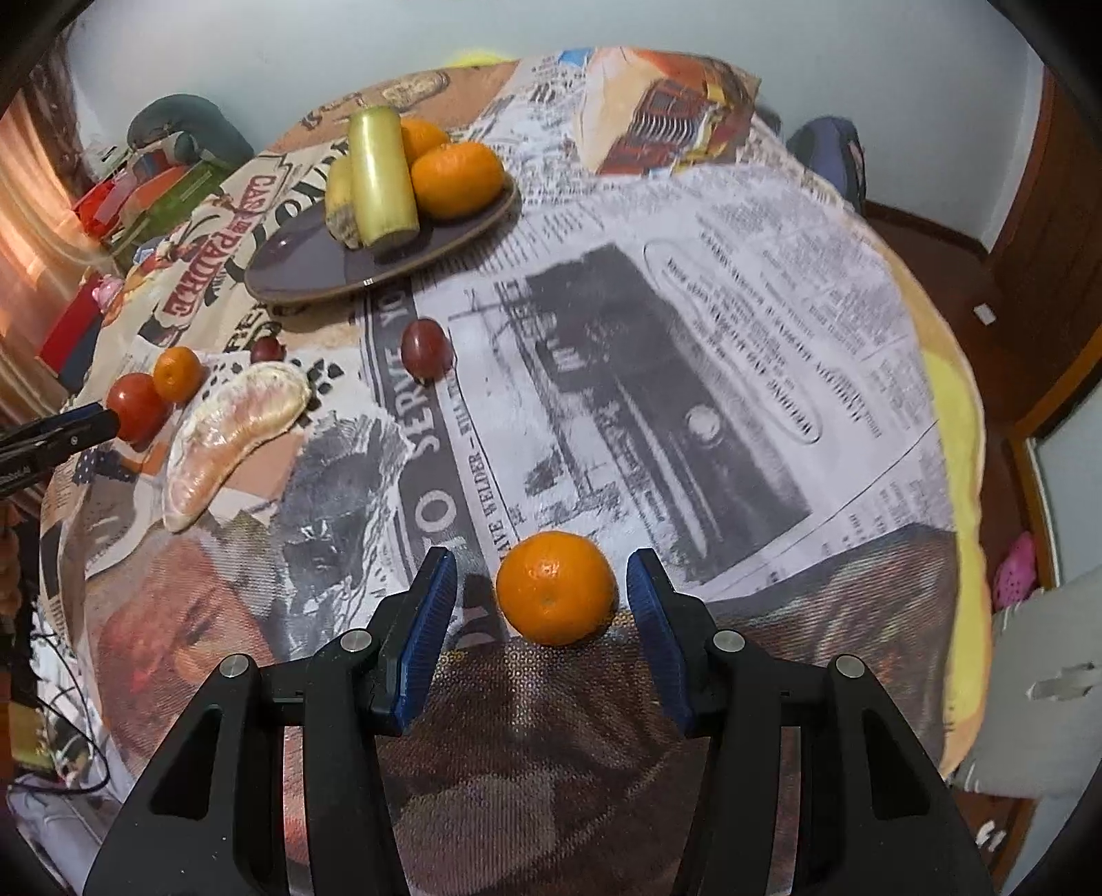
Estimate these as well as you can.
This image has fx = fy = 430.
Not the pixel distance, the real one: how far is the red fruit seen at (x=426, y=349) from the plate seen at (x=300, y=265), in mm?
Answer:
Best guess: 163 mm.
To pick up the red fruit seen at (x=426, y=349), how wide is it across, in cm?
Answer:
I'd estimate 2.2 cm.
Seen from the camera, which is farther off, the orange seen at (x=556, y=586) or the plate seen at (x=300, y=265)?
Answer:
The plate is further away.
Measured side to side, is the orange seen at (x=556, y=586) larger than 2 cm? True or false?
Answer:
true
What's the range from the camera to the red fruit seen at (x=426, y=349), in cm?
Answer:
Somewhere near 17.4 cm.
